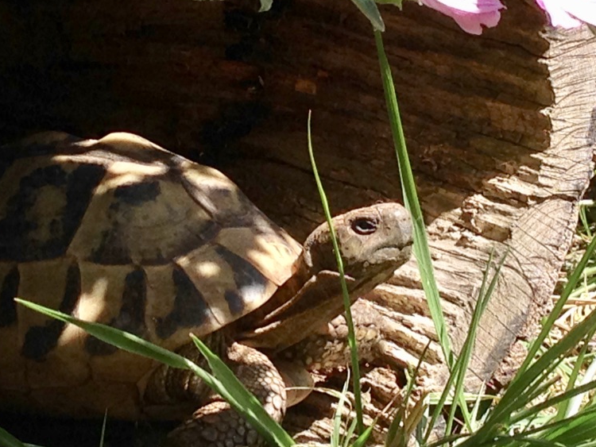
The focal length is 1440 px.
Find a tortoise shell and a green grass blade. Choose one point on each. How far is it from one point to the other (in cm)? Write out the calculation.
Tortoise shell: at (58, 260), depth ≈ 47.9 cm
Green grass blade: at (412, 205), depth ≈ 43.9 cm
Offset across the image ≈ 11.6 cm
Depth offset = 47.9 − 43.9 = 4.0 cm
Straight-line distance = √(offset across the image² + depth offset²) = √(11.6² + 4.0²) = 12.3 cm
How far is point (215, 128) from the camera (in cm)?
60.9
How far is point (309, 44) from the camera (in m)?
0.592
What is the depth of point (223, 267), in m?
0.485
